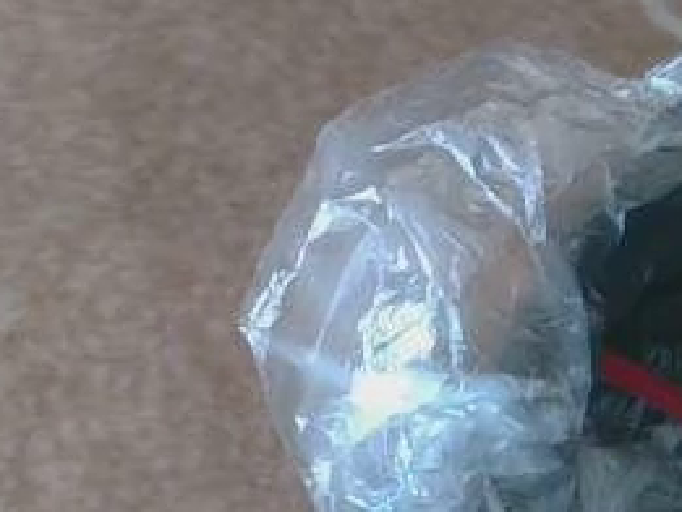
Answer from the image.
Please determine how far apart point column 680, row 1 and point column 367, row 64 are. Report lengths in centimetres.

16.3cm.

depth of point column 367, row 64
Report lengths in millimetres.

474mm.

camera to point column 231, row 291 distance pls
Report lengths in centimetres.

43.3cm.

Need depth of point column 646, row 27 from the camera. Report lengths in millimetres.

499mm.

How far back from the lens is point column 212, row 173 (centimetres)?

44.8cm.

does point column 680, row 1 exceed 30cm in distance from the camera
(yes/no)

Yes.

